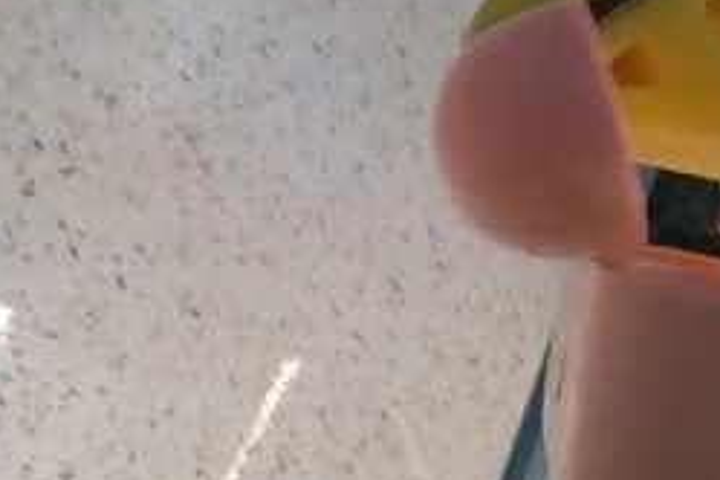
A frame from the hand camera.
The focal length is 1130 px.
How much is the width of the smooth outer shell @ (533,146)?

About 0.015 metres.

